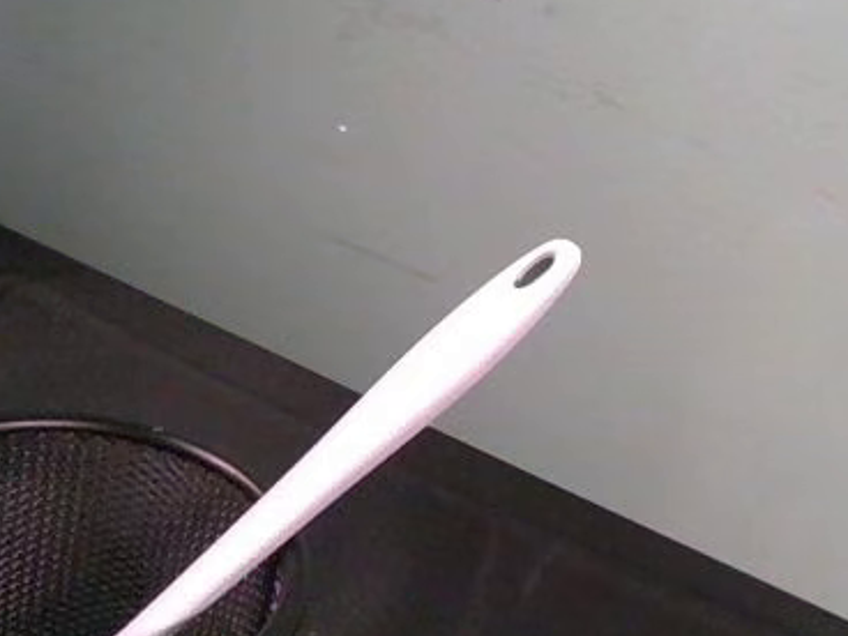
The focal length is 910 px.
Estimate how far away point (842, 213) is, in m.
0.64
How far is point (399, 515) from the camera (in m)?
0.38
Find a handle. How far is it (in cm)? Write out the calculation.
Position in the image: (462, 349)
Edges: (328, 432), (366, 475)
Size in pixels = √((366 - 328)² + (475 - 432)²) = 57 px
True size ≈ 1.3 cm
Depth = focal length × true size / size in pixels = 910 × 1.3 / 57 = 20.8 cm
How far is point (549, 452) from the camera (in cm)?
78.4
